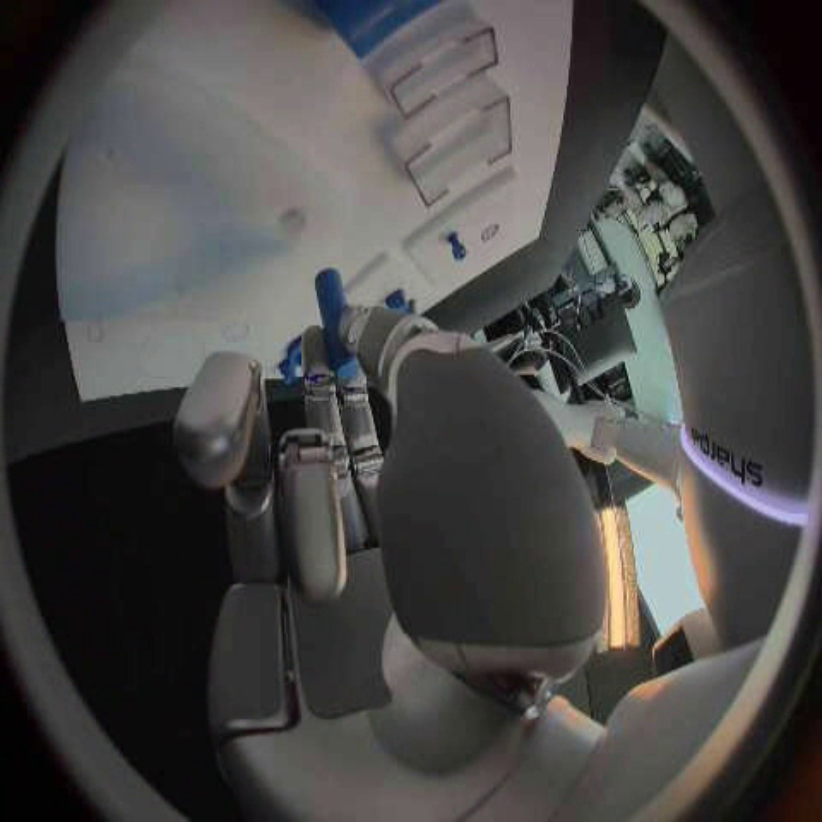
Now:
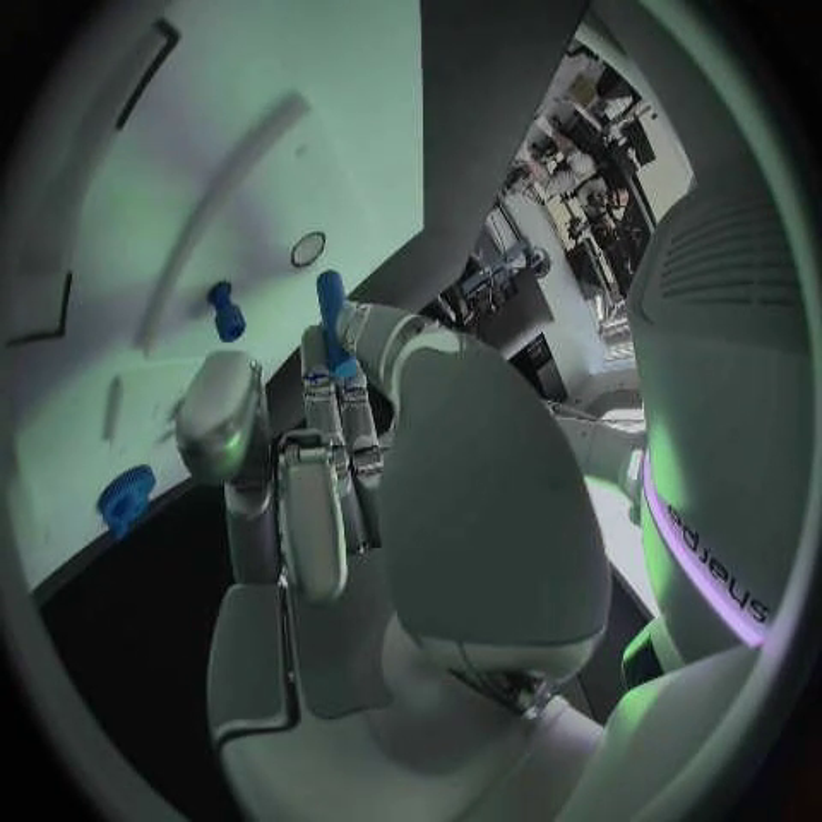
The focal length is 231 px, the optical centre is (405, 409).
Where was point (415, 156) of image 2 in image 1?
[543, 195]
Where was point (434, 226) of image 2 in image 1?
[544, 237]
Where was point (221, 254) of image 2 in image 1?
[464, 217]
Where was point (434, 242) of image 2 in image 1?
[541, 248]
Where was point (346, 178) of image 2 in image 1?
[514, 202]
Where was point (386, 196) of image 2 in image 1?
[525, 213]
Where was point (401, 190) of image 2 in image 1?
[533, 212]
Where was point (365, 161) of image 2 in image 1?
[523, 195]
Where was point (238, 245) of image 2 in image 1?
[470, 216]
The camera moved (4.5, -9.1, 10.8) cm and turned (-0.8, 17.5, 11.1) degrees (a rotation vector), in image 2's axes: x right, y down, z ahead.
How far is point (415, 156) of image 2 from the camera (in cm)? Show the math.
Match in image 1: (543, 195)
Lens distortion: too large to triangulate
Estimated depth ≈ 10.5 cm
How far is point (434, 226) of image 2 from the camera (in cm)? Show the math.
Match in image 1: (544, 237)
Lens distortion: too large to triangulate
Estimated depth ≈ 20.8 cm
